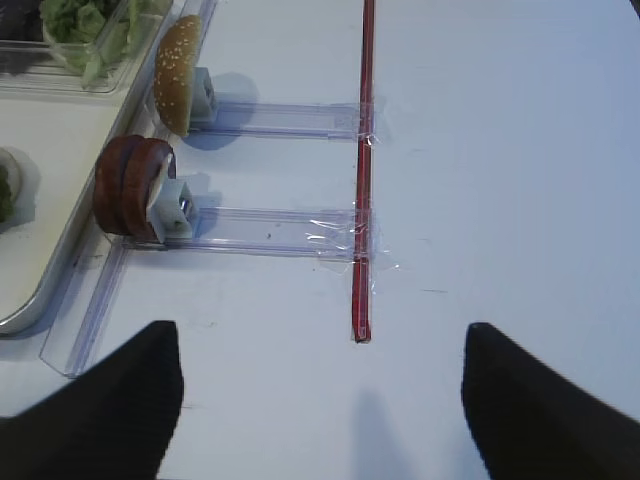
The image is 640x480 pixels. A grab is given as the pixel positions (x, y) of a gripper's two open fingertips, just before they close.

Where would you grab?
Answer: [[78, 218], [200, 170]]

